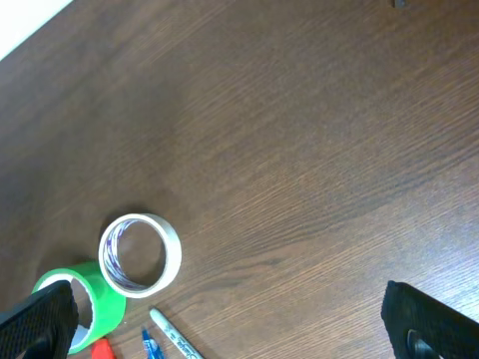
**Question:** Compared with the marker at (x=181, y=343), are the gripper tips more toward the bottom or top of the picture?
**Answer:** The gripper tips are closer to the top edge than the marker at (x=181, y=343).

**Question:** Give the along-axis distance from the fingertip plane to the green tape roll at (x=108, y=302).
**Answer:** About 19 cm, forward only.

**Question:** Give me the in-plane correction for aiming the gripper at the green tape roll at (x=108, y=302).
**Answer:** Approximately 14 cm to the left and 20 cm down.

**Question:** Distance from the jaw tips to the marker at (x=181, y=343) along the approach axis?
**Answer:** 17 cm more.

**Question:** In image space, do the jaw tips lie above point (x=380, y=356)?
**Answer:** Yes.

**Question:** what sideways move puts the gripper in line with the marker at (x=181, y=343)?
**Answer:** Approximately 6 cm to the left.

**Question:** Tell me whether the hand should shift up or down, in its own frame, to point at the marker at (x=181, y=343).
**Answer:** In gripper coordinates, pointing straight at the marker at (x=181, y=343) requires the gripper to move down.

